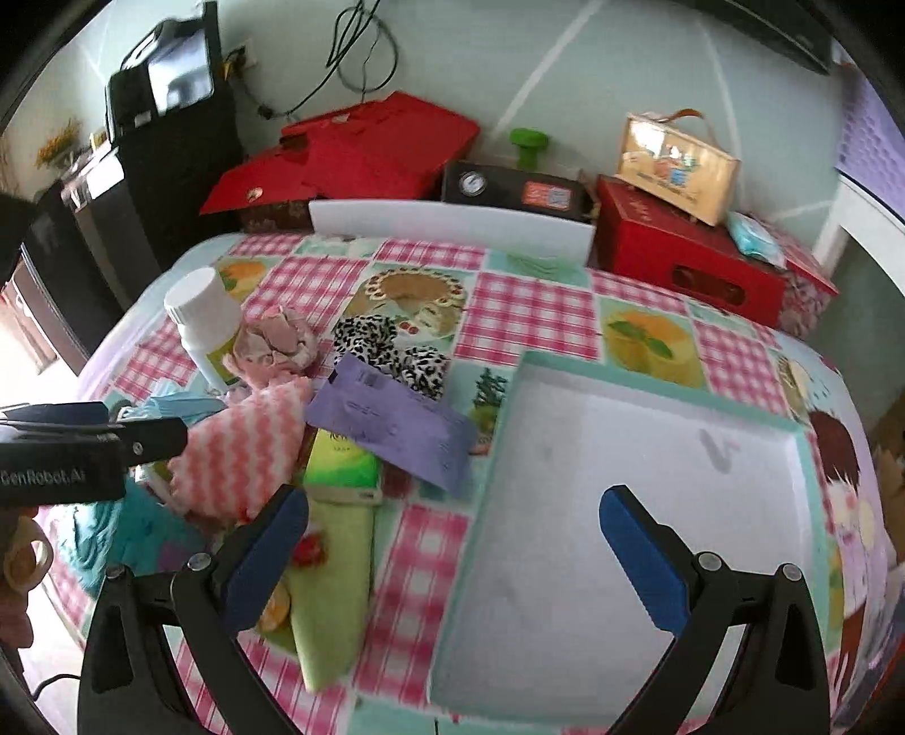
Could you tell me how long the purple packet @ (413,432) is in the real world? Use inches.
The true length of the purple packet @ (413,432), not its pixel size, is 3.7in.

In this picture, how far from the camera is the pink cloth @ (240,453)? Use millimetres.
The estimated depth of the pink cloth @ (240,453) from the camera is 176mm.

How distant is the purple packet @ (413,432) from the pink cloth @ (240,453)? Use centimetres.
The 3D distance between the pink cloth @ (240,453) and the purple packet @ (413,432) comes to 10.6cm.

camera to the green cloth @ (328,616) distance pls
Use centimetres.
The camera sees the green cloth @ (328,616) at a depth of 14.4cm.

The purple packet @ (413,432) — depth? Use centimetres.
The camera sees the purple packet @ (413,432) at a depth of 19.8cm.

